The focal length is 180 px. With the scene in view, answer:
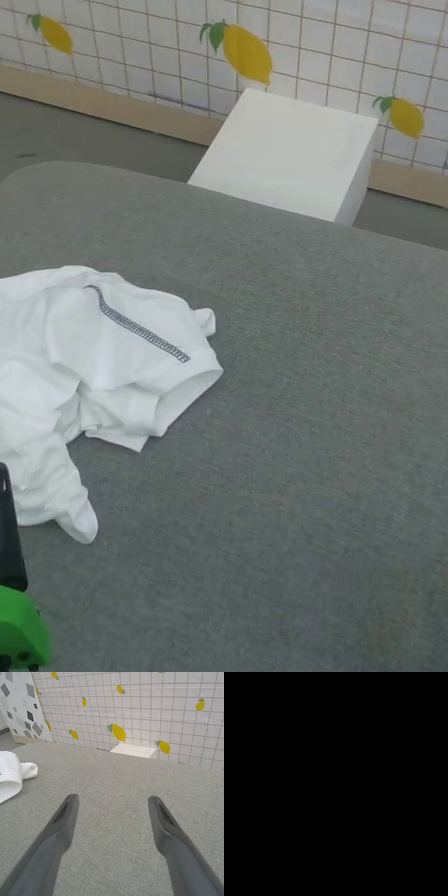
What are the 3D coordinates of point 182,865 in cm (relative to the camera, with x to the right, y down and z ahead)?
(2.6, 3.0, 6.8)

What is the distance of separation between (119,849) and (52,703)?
1154mm

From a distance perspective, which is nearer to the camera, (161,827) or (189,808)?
(161,827)

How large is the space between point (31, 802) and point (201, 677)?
727mm

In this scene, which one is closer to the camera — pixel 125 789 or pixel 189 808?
pixel 189 808

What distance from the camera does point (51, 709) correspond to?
3.806 ft

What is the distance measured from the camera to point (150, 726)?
87.3 cm

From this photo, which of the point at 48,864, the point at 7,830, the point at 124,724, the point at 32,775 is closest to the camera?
the point at 48,864

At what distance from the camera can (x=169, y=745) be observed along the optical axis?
877mm

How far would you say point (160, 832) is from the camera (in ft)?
0.276

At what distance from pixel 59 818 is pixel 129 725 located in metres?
0.906

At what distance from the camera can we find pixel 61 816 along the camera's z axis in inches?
3.54

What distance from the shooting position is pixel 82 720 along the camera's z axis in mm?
1078

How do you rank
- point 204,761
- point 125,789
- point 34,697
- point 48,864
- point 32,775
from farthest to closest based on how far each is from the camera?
point 34,697
point 204,761
point 32,775
point 125,789
point 48,864

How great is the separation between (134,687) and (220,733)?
414 mm

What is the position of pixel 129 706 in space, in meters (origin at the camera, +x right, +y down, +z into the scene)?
(0.087, -0.373, 0.871)

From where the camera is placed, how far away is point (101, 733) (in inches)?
41.46

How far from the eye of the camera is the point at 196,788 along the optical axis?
291mm

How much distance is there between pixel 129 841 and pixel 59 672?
1.061m

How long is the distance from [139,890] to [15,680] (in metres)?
1.453

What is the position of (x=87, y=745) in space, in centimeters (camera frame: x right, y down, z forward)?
(-16.1, -24.8, 118.0)

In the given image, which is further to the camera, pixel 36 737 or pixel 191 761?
pixel 36 737

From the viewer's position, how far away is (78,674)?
36.19 inches
